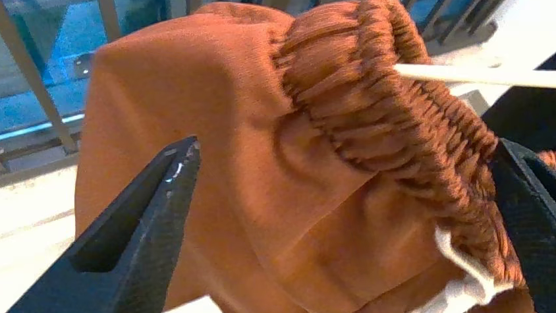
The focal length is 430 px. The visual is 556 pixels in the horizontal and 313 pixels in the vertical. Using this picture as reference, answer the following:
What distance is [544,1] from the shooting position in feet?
3.854

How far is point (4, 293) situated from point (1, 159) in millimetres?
416

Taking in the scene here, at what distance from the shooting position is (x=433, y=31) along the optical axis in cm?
128.0

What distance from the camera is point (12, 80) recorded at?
29.16 inches

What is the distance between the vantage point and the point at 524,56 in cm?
128.3

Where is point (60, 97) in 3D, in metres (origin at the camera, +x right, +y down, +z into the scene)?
(-0.408, -0.111, 0.833)

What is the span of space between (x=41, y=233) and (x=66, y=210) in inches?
4.50

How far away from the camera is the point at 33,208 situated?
0.934 meters

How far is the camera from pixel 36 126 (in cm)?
87.4

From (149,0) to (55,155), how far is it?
0.431 meters

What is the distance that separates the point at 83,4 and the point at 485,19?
1149 millimetres

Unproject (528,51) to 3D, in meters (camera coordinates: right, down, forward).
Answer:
(0.767, -0.325, 1.268)

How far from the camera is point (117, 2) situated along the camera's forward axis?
687mm

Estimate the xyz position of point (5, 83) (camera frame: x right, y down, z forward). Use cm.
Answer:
(-45.2, -12.1, 74.2)

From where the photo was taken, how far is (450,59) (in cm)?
132.5

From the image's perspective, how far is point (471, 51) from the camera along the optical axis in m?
1.347
